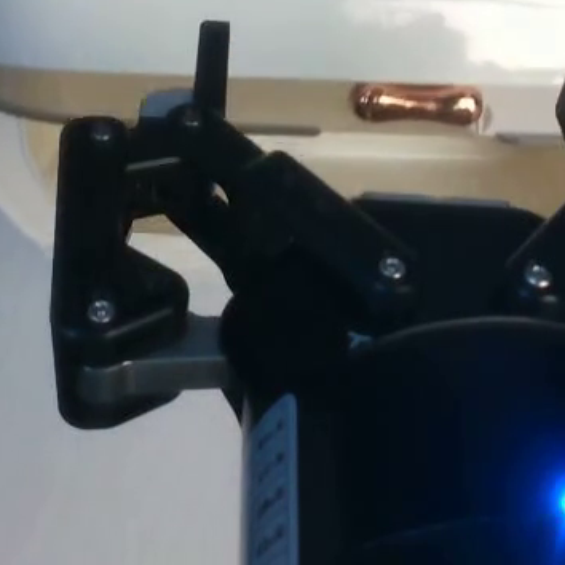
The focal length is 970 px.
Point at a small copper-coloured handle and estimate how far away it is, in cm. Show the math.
Position in the image: (457, 106)
Opposite edges: (353, 102), (482, 106)
Apparent size = √((482 - 353)² + (106 - 102)²) = 129 px
Physical size ≈ 4.3 cm
Distance = focal length · physical size / apparent size = 970 · 4.3 / 129 = 32.3 cm
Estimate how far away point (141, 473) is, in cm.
67.0
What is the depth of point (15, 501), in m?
0.672
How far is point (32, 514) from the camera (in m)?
0.676
